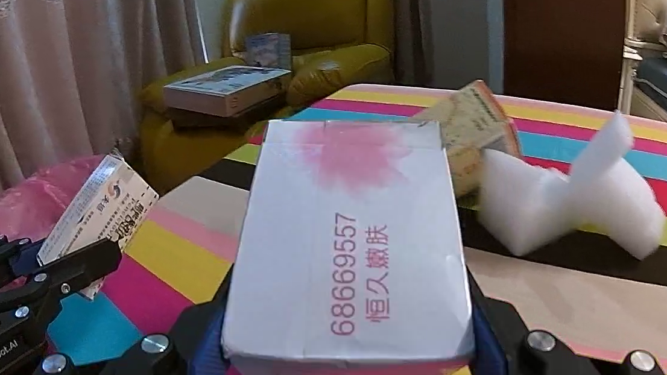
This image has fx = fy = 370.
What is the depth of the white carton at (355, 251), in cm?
10.7
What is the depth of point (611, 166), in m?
0.177
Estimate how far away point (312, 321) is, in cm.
8.9
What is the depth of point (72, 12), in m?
0.960
